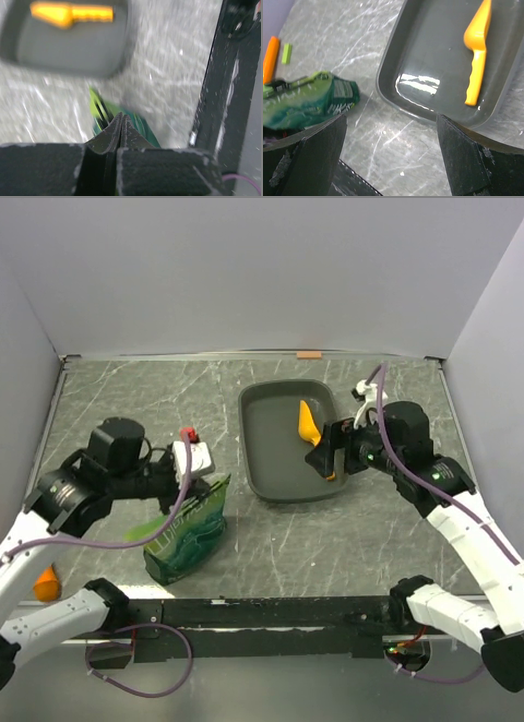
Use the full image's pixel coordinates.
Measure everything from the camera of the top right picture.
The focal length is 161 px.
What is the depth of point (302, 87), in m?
0.304
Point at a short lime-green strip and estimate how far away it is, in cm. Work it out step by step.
Location: (287, 53)
Endpoints: (285, 64), (288, 43)
Span in pixels = sqrt((288 - 285)^2 + (64 - 43)^2) = 21 px
Physical span ≈ 7.9 cm
Depth = focal length * physical span / span in pixels = 161 * 7.9 / 21 = 60.6 cm
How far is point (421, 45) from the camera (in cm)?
40.8
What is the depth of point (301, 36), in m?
0.582
